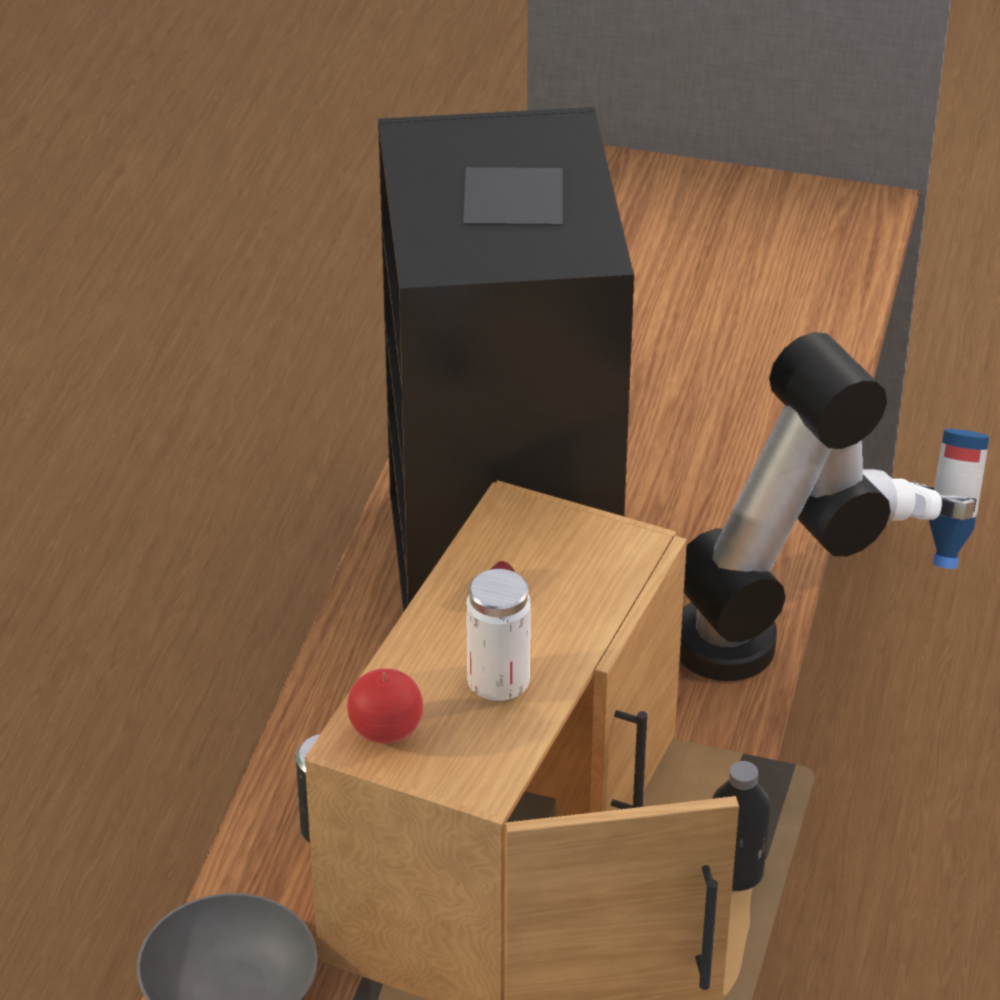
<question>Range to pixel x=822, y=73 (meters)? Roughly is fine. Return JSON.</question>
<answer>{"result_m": 4.0}</answer>
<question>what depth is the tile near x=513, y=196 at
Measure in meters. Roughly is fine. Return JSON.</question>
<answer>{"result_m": 3.0}</answer>
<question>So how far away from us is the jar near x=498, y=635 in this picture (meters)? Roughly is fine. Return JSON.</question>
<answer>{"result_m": 2.7}</answer>
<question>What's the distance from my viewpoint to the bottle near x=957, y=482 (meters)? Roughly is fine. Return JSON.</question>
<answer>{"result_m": 3.3}</answer>
